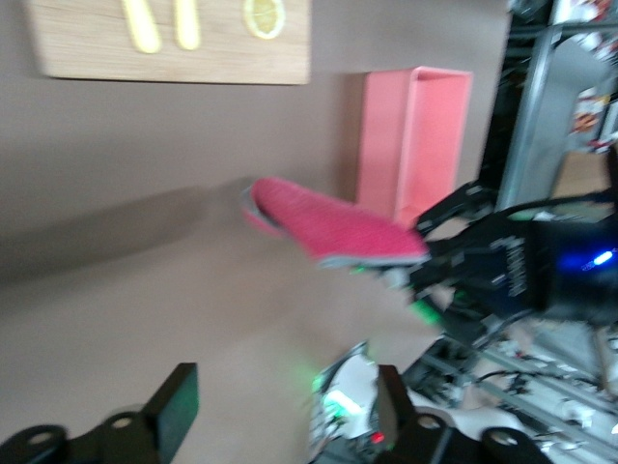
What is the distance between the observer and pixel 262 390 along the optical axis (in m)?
0.723

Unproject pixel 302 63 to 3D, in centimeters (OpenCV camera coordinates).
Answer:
(-1.4, -26.2, 56.6)

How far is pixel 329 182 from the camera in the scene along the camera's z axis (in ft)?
2.301

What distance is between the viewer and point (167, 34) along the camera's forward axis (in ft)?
1.339

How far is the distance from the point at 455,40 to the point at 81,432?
1074 mm

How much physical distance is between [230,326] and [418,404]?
1.266ft

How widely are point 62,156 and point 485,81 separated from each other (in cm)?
116.7

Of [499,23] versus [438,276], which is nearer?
[438,276]

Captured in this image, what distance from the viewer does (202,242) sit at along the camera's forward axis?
0.524 meters

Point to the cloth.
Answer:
[333, 227]

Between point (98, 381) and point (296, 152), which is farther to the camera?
point (296, 152)

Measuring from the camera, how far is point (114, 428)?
0.106m

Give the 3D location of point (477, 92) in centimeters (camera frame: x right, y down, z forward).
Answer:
(49.8, -43.3, 111.9)

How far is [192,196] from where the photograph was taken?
49.2 centimetres

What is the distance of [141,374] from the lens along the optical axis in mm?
507

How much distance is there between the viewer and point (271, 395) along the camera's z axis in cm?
75.4

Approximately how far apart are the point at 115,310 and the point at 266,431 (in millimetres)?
470

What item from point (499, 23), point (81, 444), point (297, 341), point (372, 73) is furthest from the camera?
point (499, 23)
